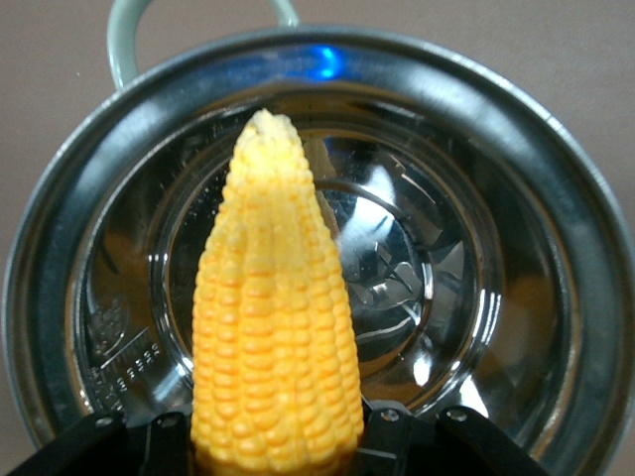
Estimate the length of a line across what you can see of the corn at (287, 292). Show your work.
Real span ≈ 4.3 cm
Opposite edges: (194, 293), (345, 292)
Apparent span = sqrt((345 - 194)^2 + (293 - 292)^2) = 151 px
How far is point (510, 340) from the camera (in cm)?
19.2
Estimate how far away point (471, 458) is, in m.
0.097
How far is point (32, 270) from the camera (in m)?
0.142
